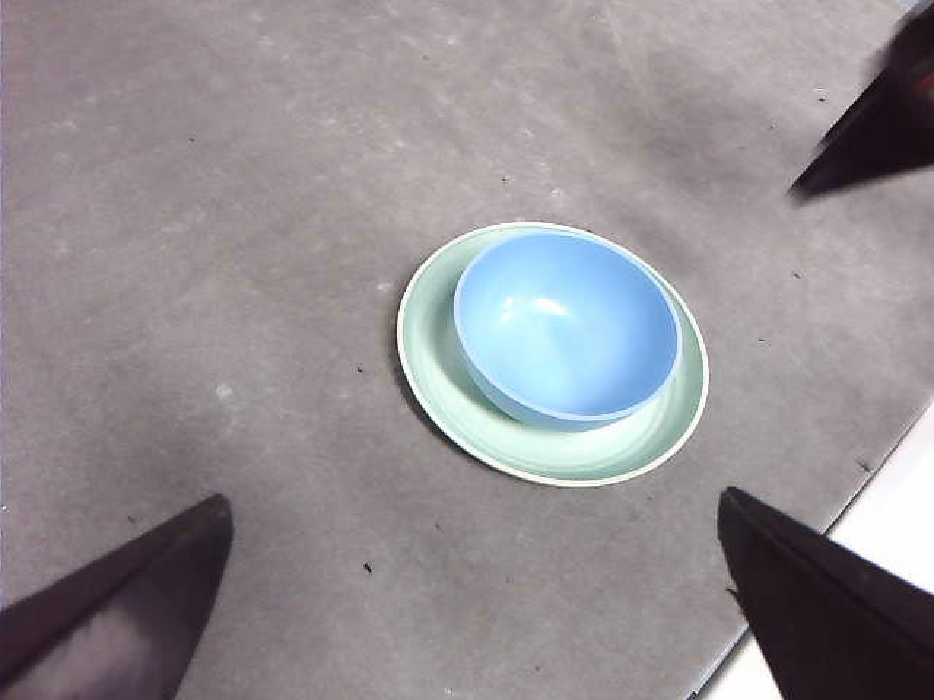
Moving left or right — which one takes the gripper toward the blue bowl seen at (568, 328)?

right

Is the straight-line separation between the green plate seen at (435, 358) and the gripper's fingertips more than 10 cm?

yes

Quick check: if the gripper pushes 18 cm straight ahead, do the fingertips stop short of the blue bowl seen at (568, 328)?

yes

